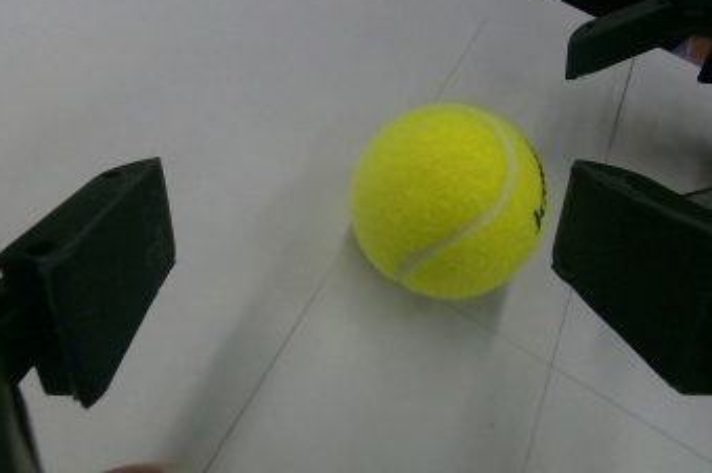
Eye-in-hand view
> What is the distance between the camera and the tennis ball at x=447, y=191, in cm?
13.0
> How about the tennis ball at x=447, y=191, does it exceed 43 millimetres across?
yep
